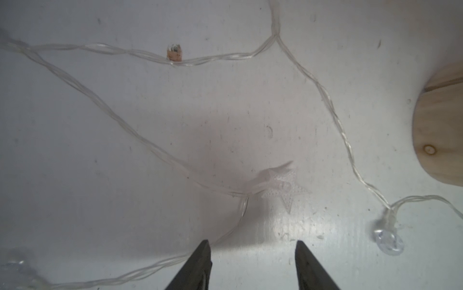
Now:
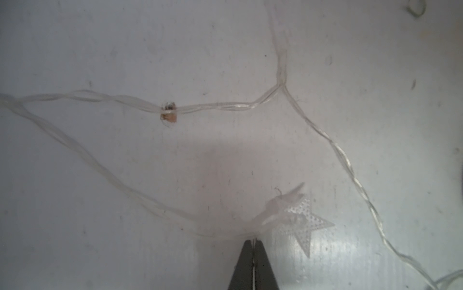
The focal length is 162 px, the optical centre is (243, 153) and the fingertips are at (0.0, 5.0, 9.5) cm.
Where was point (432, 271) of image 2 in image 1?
[387, 197]
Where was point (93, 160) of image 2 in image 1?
[107, 104]
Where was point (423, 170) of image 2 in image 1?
[384, 116]
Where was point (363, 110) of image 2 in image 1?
[339, 63]
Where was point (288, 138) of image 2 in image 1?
[280, 83]
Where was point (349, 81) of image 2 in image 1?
[330, 36]
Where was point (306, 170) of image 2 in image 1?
[292, 112]
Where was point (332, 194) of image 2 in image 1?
[313, 133]
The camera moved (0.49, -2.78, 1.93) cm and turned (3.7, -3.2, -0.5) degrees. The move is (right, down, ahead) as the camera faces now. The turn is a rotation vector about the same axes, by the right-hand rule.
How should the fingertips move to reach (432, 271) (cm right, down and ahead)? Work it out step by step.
Match in image 1: (387, 197)
Lens distortion: small
With the camera's turn undone = (387, 197) rotated by (-3.7, 3.2, 0.5) degrees = (407, 213)
Shift in y = 213 - 271 = -58 px
Pixels from centre = 213 - 153 = 60 px
Depth = (focal length * move down - pixels from centre * move ahead) / shift = (162 * (-2.78) - 60 * 1.93) / (-58) = (-450.36 - 115.8) / (-58) = -566.16 / (-58) = 9.8 cm
Right of the camera ~ 11.5 cm
Down from the camera ~ 6.7 cm
From the fingertips = (right, down, depth) - fingertips = (11.5, 6.7, 9.8) - (0.0, 5.0, 9.5) = (11.5, 1.7, 0.3) cm
Is that point where the fingertips would close? no
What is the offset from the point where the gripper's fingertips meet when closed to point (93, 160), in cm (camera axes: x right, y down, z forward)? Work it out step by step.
Match in image 1: (107, 104)
Lens distortion: small, but non-square pixels can throw off triangulation
Depth by eye ~ 9.3 cm
Right of the camera = (x - centre x) * depth / focal length = (93 - 243) * 9.3 / 162 = -8.6 cm
Down from the camera = (y - centre y) * depth / focal length = (160 - 153) * 9.3 / 162 = 0.4 cm
From the fingertips = (right, down, depth) - fingertips = (-8.6, 0.4, 9.3) - (0.0, 5.0, 9.5) = (-8.6, -4.6, -0.2) cm
Is that point where the fingertips would close? no
